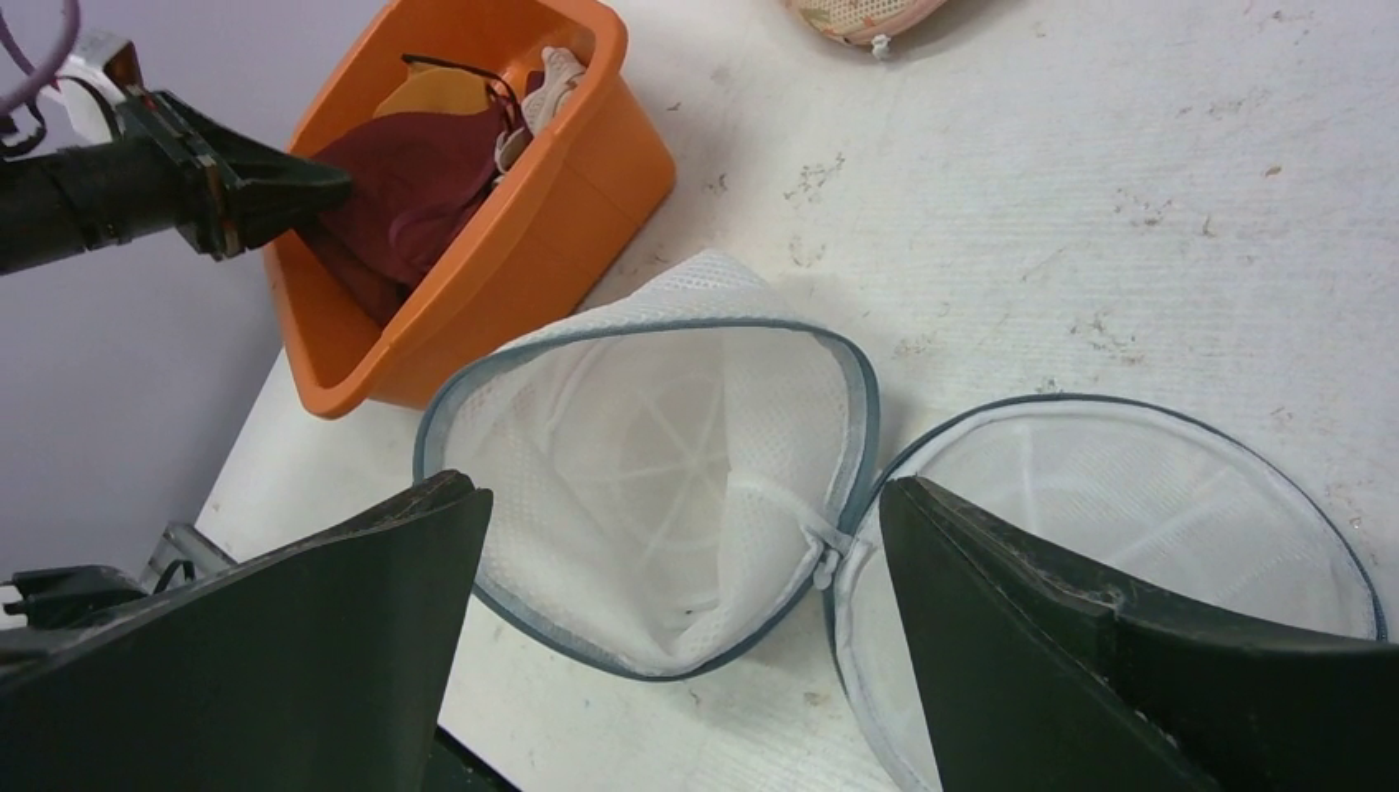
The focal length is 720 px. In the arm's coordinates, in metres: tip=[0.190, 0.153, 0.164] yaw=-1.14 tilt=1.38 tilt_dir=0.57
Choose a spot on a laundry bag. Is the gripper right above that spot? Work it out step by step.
Laundry bag: at (662, 428)
Where the gripper would land: (941, 604)
Offset right in the picture ≈ -0.128 m
Offset up in the picture ≈ 0.103 m
Picture right, in the arm's axes = (cos(yaw), sin(yaw)) = (cos(-1.14), sin(-1.14)) = (0.418, -0.909)
Picture up, in the arm's axes = (-sin(yaw), cos(yaw)) = (0.909, 0.418)
Move = offset right * picture right + offset up * picture up = -0.128 * (0.418, -0.909) + 0.103 * (0.909, 0.418) = (0.040, 0.159) m
New position = tip + move = (0.190, 0.153) + (0.040, 0.159) = (0.230, 0.312) m
Distance to move = sqrt(0.040^2 + 0.159^2) = 0.164 m
Lined up (within 0.02 m)? 0.164 >= 0.02, so no
